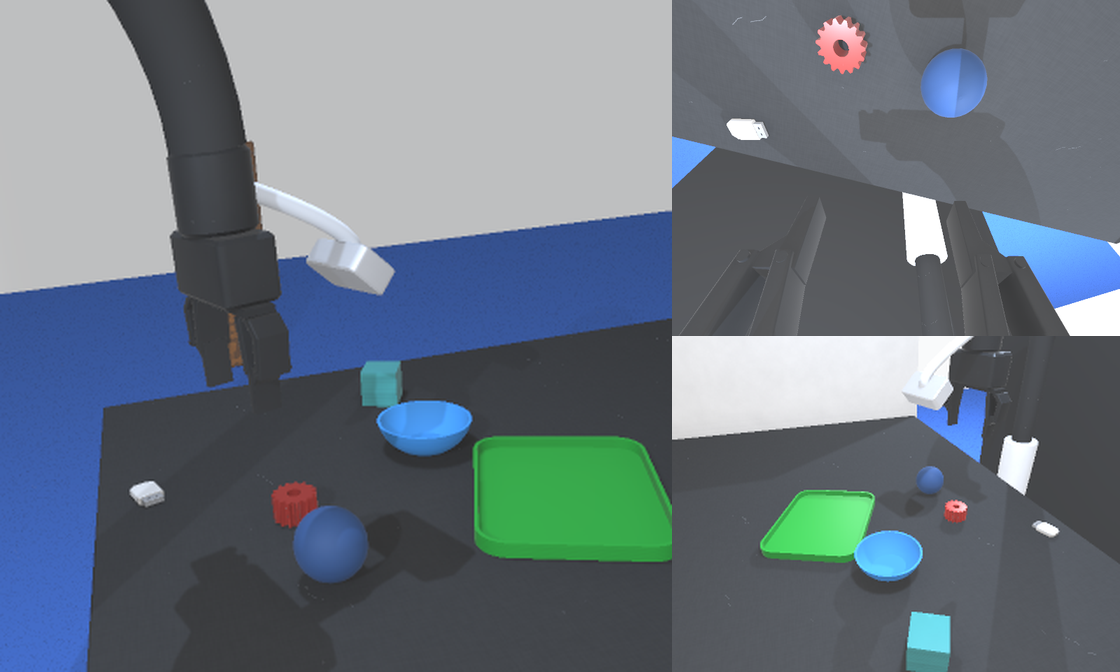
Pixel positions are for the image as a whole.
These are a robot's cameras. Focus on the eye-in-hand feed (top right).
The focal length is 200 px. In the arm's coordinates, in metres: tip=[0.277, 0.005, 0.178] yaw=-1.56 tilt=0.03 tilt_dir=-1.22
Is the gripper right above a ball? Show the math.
Ball: pixel (953, 83)
Where the gripper would land: (887, 102)
Error right in the image ~ 0.049 m
Error up in the image ~ 0.042 m
Image right, in the arm's axes = (cos(yaw), sin(yaw)) = (cos(-1.56), sin(-1.56)) = (0.011, -1.000)
Image up, in the arm's axes = (-sin(yaw), cos(yaw)) = (1.000, 0.011)
Move = error right * image right + error up * image up = 0.049 * (0.011, -1.000) + 0.042 * (1.000, 0.011) = (0.043, -0.049) m
New position = tip + move = (0.277, 0.005) + (0.043, -0.049) = (0.320, -0.044) m
Distance to move = sqrt(0.043**2 + (-0.049)**2) = 0.065 m
Lined up (within 0.02 m)? 0.065 >= 0.02, so no
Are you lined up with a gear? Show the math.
Gear: pixel (834, 49)
Where the gripper would land: (887, 102)
Error right in the image ~ -0.045 m
Error up in the image ~ 0.053 m
Image right, in the arm's axes = (cos(yaw), sin(yaw)) = (cos(-1.56), sin(-1.56)) = (0.011, -1.000)
Image up, in the arm's axes = (-sin(yaw), cos(yaw)) = (1.000, 0.011)
Move = error right * image right + error up * image up = -0.045 * (0.011, -1.000) + 0.053 * (1.000, 0.011) = (0.053, 0.046) m
New position = tip + move = (0.277, 0.005) + (0.053, 0.046) = (0.330, 0.051) m
Distance to move = sqrt(0.053**2 + 0.046**2) = 0.070 m
Lined up (within 0.02 m)? 0.070 >= 0.02, so no
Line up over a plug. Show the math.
Plug: pixel (747, 129)
Where the gripper would land: (887, 102)
Error right in the image ~ -0.158 m
Error up in the image ~ -0.034 m
Image right, in the arm's axes = (cos(yaw), sin(yaw)) = (cos(-1.56), sin(-1.56)) = (0.011, -1.000)
Image up, in the arm's axes = (-sin(yaw), cos(yaw)) = (1.000, 0.011)
Move = error right * image right + error up * image up = -0.158 * (0.011, -1.000) + (-0.034) * (1.000, 0.011) = (-0.036, 0.158) m
New position = tip + move = (0.277, 0.005) + (-0.036, 0.158) = (0.241, 0.163) m
Distance to move = sqrt((-0.036)**2 + 0.158**2) = 0.162 m
Lined up to begin with (within 0.02 m)? 0.162 >= 0.02, so no
